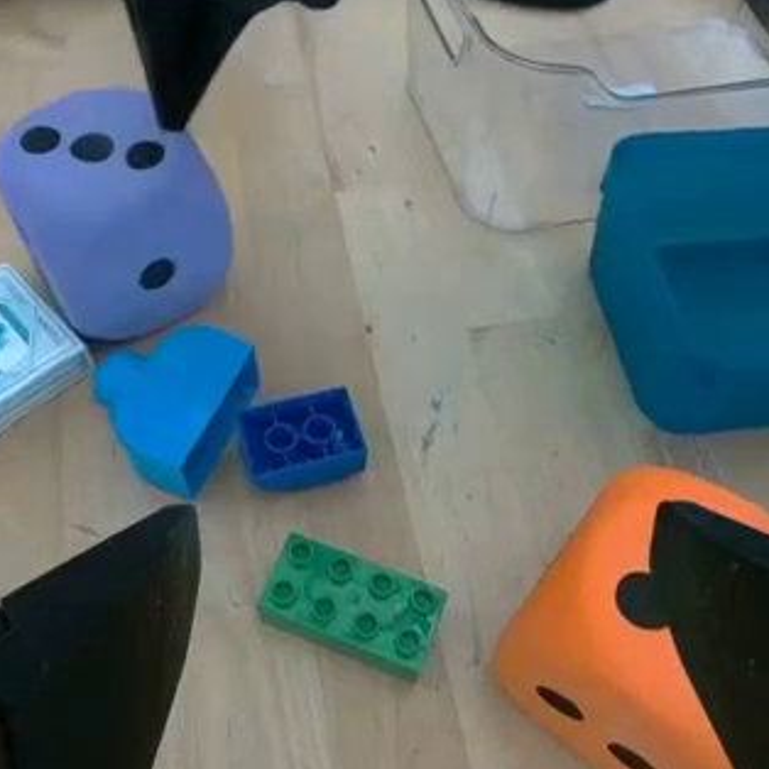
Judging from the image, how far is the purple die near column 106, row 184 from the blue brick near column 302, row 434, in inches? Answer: Roughly 4.9 in.
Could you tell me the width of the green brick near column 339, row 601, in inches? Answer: Best guess: 1.3 in.
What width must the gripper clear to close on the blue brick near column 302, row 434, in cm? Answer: I'd estimate 4.9 cm.
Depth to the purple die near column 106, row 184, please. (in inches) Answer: Estimated at 12.2 in.
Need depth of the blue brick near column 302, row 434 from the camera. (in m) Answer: It's 0.319 m away.
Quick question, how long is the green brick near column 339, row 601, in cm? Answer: 6.2 cm, roughly.
